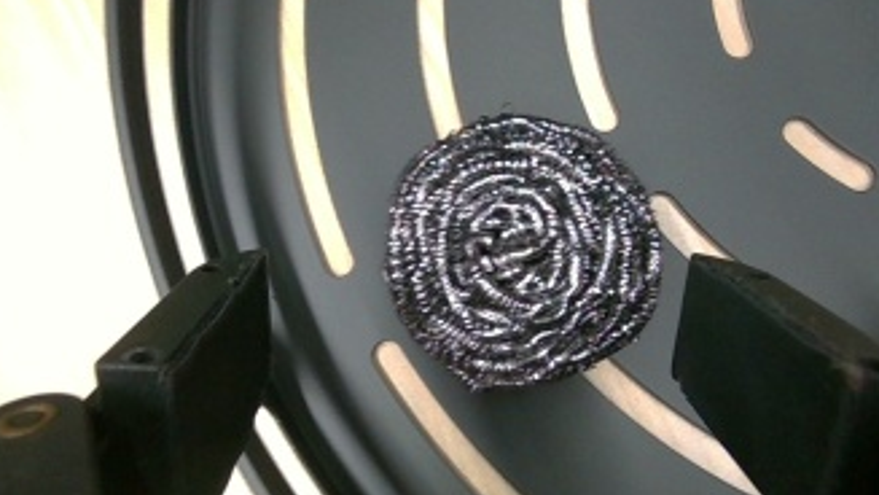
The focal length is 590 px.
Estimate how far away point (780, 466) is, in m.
0.073
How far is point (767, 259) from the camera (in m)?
0.151
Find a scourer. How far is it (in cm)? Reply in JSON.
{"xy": [522, 251], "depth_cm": 11.7}
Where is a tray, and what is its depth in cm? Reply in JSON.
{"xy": [869, 41], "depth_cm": 15.5}
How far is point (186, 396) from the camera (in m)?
0.068
